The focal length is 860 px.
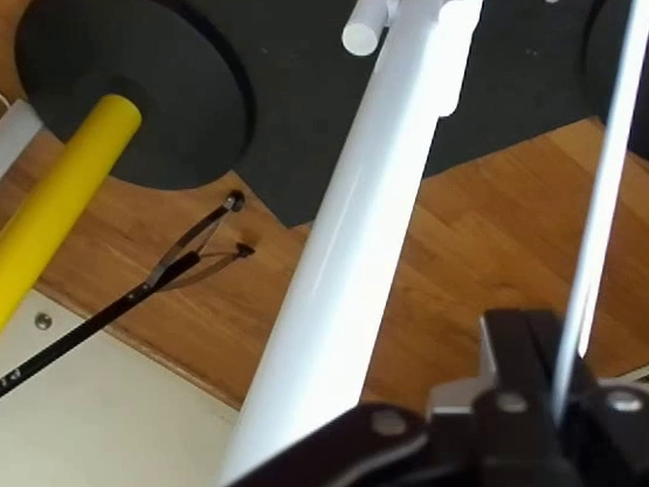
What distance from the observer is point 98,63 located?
126.2cm

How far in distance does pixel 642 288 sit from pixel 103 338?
1.037 meters

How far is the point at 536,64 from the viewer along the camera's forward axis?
1.085 metres

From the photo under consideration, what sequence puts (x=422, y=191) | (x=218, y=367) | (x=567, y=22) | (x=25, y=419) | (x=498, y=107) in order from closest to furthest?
1. (x=567, y=22)
2. (x=498, y=107)
3. (x=422, y=191)
4. (x=25, y=419)
5. (x=218, y=367)

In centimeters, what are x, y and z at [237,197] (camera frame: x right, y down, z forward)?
(-14.0, -7.5, 140.8)

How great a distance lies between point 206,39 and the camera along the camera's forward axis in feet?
3.877

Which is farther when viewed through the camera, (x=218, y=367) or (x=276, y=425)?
(x=218, y=367)

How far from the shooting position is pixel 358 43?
461 mm

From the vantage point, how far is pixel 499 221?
4.336 ft

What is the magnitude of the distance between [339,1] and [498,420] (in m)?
1.044

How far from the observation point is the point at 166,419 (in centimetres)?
174.3

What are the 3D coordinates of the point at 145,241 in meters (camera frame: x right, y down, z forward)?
(-0.319, -0.003, 1.559)

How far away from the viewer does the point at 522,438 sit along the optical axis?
0.116 m

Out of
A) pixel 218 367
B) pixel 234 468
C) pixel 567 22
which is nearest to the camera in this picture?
pixel 234 468

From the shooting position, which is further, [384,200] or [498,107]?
[498,107]

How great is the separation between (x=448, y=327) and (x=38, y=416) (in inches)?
29.79

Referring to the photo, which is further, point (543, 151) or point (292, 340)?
point (543, 151)

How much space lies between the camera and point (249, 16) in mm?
1164

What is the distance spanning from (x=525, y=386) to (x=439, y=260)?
1298mm

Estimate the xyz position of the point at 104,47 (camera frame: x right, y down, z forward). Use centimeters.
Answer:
(-31.0, -27.7, 124.1)

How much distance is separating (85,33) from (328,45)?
0.350 metres

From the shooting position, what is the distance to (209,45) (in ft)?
3.893
